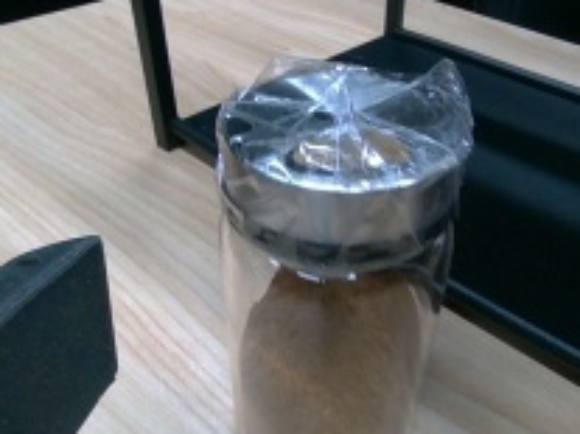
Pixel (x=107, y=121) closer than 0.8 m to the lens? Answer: Yes.
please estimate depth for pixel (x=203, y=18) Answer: 0.527 m.
